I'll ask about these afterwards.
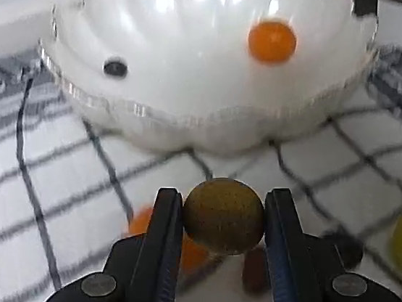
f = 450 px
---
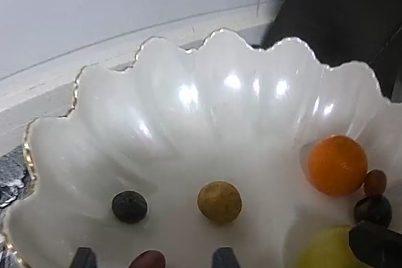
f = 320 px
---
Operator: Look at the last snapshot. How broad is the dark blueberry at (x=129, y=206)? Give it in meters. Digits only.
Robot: 0.023
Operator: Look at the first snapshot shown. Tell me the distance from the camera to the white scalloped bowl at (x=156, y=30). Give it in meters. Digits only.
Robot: 0.464
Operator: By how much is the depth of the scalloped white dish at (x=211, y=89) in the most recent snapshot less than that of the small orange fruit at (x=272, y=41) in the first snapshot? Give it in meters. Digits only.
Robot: 0.158
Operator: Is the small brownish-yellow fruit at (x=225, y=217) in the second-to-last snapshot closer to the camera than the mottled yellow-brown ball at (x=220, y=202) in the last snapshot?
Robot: Yes.
